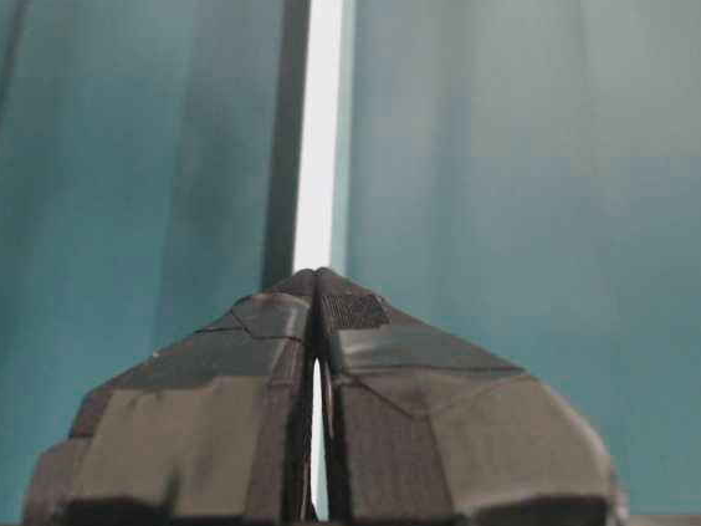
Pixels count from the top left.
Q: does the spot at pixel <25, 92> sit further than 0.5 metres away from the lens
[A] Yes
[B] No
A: [B]
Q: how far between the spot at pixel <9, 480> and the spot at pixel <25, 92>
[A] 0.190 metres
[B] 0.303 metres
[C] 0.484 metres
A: [A]
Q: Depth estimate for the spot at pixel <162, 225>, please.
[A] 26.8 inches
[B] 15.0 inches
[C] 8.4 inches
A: [B]
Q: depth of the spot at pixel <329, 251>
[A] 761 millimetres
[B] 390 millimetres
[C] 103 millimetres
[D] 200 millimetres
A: [B]
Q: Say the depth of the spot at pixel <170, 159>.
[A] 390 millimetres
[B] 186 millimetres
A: [A]
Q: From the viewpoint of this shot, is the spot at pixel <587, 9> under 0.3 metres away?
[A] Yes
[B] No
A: [B]
